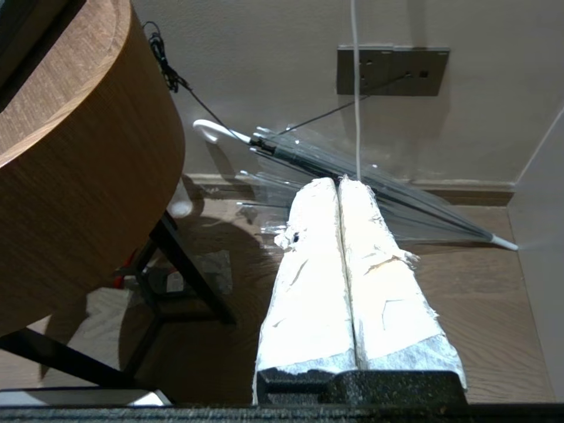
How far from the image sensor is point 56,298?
34.6 cm

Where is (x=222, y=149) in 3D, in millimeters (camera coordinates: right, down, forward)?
(-130, -137, 847)

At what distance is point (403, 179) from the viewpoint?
0.865 m

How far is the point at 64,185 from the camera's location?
288 millimetres

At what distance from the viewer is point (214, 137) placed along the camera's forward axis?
80.1 centimetres

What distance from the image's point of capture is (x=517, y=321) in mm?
721

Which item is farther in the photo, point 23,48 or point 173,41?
point 173,41

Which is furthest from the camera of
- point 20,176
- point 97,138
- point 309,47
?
point 309,47

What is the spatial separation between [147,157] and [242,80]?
1.233ft

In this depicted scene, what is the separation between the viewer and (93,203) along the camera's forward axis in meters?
0.317

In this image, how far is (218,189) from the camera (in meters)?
0.960

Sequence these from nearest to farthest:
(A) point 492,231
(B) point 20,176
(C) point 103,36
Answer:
(B) point 20,176 < (C) point 103,36 < (A) point 492,231

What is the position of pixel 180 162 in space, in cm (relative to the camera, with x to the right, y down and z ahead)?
(-11.2, -5.5, 43.0)

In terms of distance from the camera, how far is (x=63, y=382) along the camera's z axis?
31.28 inches

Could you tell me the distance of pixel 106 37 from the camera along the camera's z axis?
33.7 centimetres

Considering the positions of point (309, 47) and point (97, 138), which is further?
point (309, 47)

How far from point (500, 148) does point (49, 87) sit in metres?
0.763

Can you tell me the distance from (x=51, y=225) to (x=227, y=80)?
0.466 m

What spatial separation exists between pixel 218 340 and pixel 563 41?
79.6cm

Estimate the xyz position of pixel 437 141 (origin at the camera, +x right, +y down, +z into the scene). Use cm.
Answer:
(31.5, -14.2, 74.8)

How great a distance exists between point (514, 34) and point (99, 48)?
1.833 ft

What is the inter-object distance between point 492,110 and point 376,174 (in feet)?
0.813

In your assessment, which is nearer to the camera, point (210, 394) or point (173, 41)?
point (173, 41)
